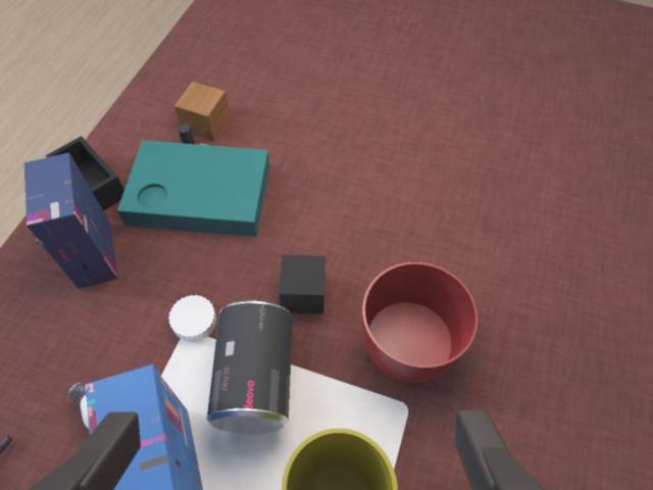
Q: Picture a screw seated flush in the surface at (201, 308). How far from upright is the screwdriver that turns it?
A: 0 deg
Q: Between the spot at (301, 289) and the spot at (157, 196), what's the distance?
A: 21.8cm
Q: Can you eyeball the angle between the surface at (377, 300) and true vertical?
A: 8 deg
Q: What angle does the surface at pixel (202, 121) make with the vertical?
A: 0 deg
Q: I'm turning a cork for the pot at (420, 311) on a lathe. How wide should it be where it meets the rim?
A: 10.4cm
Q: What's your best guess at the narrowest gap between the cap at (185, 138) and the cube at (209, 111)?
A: 0.8cm
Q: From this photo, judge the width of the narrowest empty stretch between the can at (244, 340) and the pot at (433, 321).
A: 6.9cm
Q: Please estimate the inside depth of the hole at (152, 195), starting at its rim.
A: 0.7cm
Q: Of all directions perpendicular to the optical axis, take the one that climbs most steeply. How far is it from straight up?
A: 59 deg
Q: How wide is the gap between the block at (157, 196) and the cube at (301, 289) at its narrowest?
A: 6.1cm
